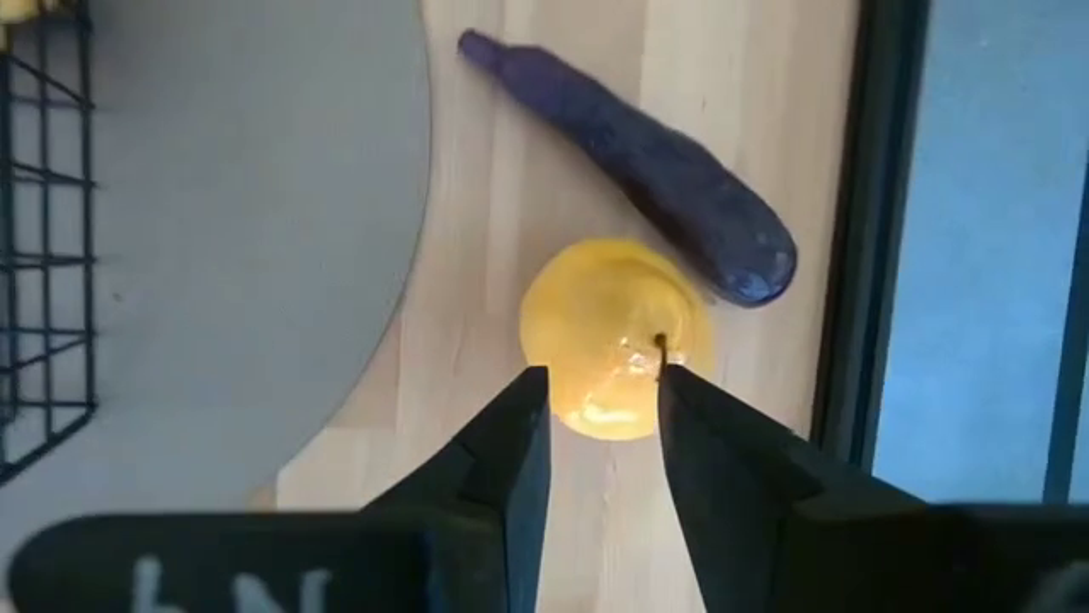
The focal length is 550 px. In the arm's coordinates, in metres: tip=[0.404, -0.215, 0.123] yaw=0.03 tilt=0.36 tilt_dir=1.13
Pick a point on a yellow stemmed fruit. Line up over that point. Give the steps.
Yellow stemmed fruit: at (599, 332)
Going straight down, the gripper lands at: (528, 344)
Offset right in the image ≈ 0.017 m
Offset up in the image ≈ 0.007 m
Image right, in the arm's axes = (cos(yaw), sin(yaw)) = (cos(0.03), sin(0.03)) = (1.000, 0.030)
Image up, in the arm's axes = (-sin(yaw), cos(yaw)) = (-0.030, 1.000)
Move = offset right * image right + offset up * image up = 0.017 * (1.000, 0.030) + 0.007 * (-0.030, 1.000) = (0.017, 0.008) m
Goal = tip + move = (0.404, -0.215) + (0.017, 0.008) = (0.421, -0.207) m
Length of the move = sqrt(0.017^2 + 0.008^2) = 0.019 m
Lined up before moving (within 0.02 m)? 0.019 < 0.02, so yes
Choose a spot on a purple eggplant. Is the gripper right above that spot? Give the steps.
Purple eggplant: at (655, 162)
Going straight down, the gripper lands at: (528, 344)
Offset right in the image ≈ 0.050 m
Offset up in the image ≈ 0.069 m
Image right, in the arm's axes = (cos(yaw), sin(yaw)) = (cos(0.03), sin(0.03)) = (1.000, 0.030)
Image up, in the arm's axes = (-sin(yaw), cos(yaw)) = (-0.030, 1.000)
Move = offset right * image right + offset up * image up = 0.050 * (1.000, 0.030) + 0.069 * (-0.030, 1.000) = (0.048, 0.071) m
Goal = tip + move = (0.404, -0.215) + (0.048, 0.071) = (0.452, -0.144) m
Length of the move = sqrt(0.048^2 + 0.071^2) = 0.086 m
Lined up (within 0.02 m)? 0.086 >= 0.02, so no
